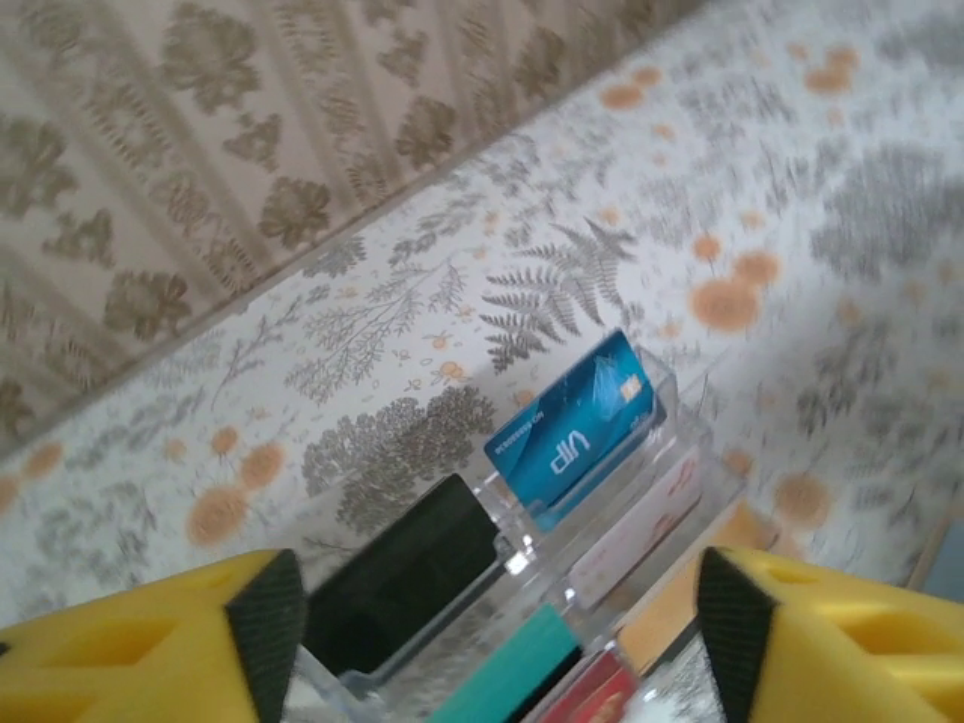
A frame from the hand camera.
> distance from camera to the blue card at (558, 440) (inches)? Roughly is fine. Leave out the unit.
10
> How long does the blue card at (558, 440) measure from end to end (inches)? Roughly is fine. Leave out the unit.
3
